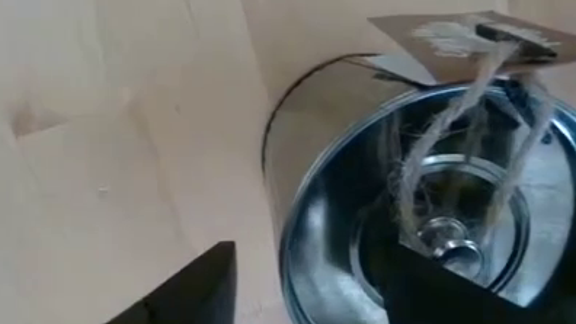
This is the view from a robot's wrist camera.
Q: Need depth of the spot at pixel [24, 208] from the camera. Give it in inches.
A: Roughly 6.8 inches from the viewpoint.
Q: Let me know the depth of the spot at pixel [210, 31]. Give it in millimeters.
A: Around 163 millimeters.
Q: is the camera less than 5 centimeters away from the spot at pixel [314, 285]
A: no
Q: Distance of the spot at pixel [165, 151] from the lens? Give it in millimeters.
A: Close to 173 millimeters.
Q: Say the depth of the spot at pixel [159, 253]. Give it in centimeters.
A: 18.4 centimeters from the camera.
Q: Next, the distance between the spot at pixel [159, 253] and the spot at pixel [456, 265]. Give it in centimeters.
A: About 12.1 centimeters.
